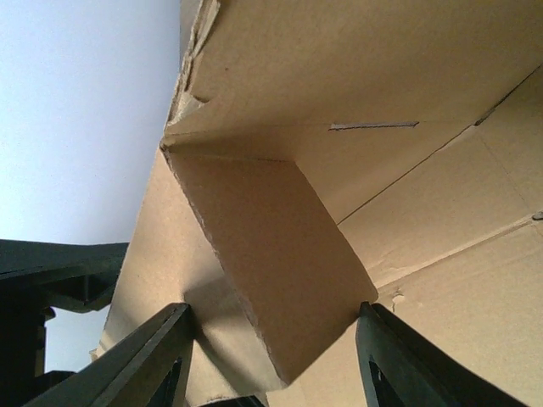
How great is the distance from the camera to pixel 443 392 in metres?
0.055

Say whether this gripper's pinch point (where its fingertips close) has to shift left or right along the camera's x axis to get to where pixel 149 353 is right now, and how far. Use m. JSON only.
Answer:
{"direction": "left", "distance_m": 0.027}

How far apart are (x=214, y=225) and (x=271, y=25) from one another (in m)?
0.044

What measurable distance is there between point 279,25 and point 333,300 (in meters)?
0.067

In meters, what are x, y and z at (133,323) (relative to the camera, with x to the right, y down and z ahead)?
(-0.056, 0.049, 0.135)

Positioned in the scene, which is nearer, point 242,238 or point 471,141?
point 242,238

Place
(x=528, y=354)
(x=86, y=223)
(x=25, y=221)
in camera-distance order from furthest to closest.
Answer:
(x=86, y=223) → (x=25, y=221) → (x=528, y=354)

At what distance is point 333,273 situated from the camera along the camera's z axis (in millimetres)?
93

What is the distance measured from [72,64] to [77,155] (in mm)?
162

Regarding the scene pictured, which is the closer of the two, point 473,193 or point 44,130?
point 473,193

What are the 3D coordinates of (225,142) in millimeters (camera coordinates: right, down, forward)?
(-12, -17, 91)

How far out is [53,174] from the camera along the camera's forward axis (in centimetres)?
57.9

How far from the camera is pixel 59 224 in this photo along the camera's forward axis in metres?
0.588

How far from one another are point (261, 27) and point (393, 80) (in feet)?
0.177

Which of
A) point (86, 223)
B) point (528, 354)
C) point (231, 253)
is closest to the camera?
point (231, 253)

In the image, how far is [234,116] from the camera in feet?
0.274

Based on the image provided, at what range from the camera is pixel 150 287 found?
109mm

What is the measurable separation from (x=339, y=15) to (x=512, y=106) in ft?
0.481

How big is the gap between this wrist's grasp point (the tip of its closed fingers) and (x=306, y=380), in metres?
0.259

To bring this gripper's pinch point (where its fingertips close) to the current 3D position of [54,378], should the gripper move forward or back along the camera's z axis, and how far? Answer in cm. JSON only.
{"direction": "forward", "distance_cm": 6.5}

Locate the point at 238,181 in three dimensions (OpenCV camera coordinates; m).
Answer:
(-0.009, -0.006, 0.094)

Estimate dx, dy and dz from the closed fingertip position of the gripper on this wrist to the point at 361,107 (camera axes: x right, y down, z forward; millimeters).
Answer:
(28, -66, 12)

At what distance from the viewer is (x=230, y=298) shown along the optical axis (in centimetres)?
7.5

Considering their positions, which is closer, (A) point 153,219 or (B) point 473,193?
(A) point 153,219

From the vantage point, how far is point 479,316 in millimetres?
183

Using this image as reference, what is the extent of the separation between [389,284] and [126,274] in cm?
18.0

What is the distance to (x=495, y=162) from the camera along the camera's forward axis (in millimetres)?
176
